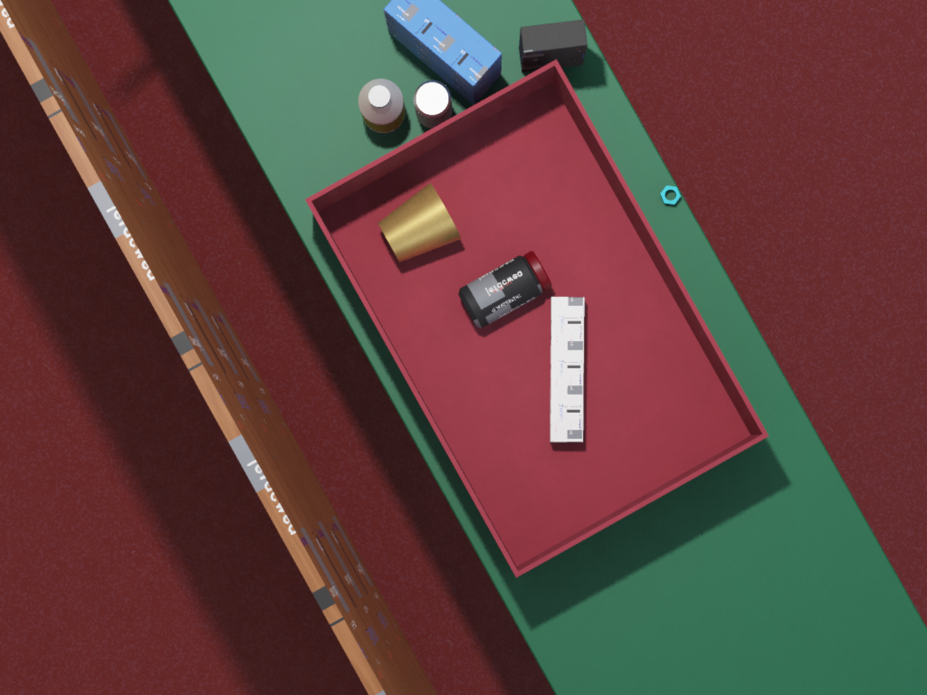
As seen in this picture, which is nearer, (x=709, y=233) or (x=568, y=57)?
(x=568, y=57)

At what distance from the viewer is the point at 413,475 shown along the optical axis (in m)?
4.662

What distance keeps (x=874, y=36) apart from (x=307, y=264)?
1.044 m

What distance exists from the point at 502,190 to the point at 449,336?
0.225 meters

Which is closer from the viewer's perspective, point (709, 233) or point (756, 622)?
point (756, 622)

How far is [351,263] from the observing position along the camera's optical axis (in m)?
3.969

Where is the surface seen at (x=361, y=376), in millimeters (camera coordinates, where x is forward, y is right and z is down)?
(4669, -173, 49)

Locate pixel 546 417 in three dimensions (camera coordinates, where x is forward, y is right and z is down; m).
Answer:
(3.957, 0.120, 0.101)

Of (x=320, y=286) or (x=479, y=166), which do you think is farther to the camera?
(x=320, y=286)

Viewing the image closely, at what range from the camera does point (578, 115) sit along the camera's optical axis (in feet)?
12.700

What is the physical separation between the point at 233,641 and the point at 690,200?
1.080m

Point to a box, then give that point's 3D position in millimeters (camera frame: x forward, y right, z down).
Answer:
(552, 44), at (3786, 123, -418)

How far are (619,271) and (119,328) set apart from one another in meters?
1.083

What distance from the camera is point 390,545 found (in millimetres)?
4657

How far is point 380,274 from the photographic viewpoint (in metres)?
3.968

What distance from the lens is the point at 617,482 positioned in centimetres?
395.3

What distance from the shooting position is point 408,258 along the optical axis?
3.919 metres

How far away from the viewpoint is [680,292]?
3.829m
